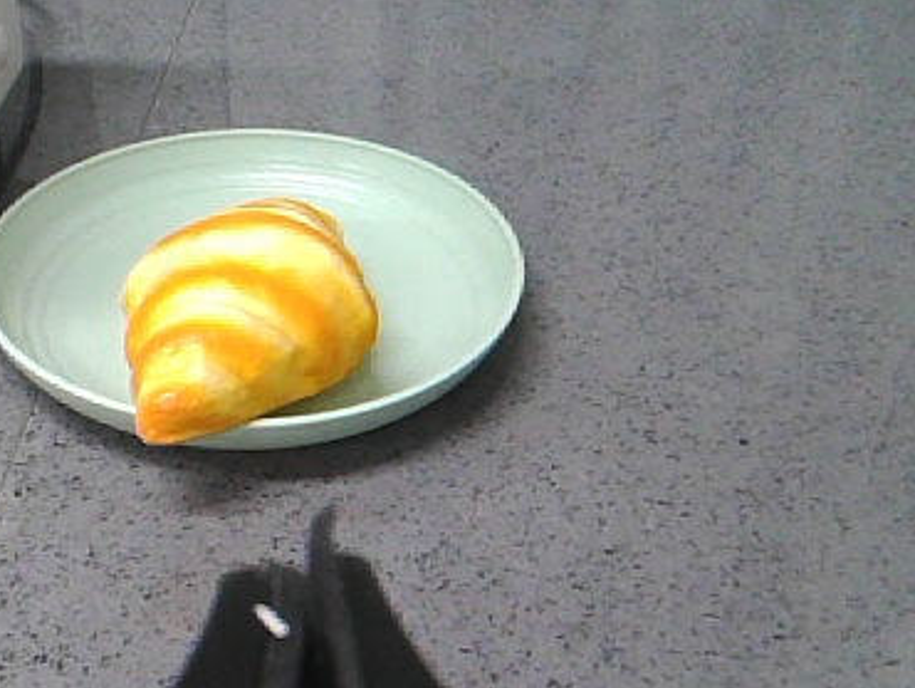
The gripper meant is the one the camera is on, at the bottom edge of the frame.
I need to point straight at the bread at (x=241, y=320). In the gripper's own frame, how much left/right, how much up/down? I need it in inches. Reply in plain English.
To line the gripper up with the bread at (x=241, y=320) in its own frame, it should move 0.6 in to the left and 2.1 in down.

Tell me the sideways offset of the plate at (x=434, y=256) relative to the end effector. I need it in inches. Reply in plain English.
Seen from the wrist camera, the plate at (x=434, y=256) is offset from the fingertips by 2.2 in to the right.

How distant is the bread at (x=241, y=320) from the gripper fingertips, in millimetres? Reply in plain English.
The bread at (x=241, y=320) sits 243 mm from the gripper's fingertips.

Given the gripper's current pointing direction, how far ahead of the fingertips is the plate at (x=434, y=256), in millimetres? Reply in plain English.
Projected onto the approach axis, the distance from the fingertips to the plate at (x=434, y=256) comes to 352 mm.

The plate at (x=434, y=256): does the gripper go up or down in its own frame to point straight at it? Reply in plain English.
In the end effector's frame, the vertical direction toward the plate at (x=434, y=256) is down.

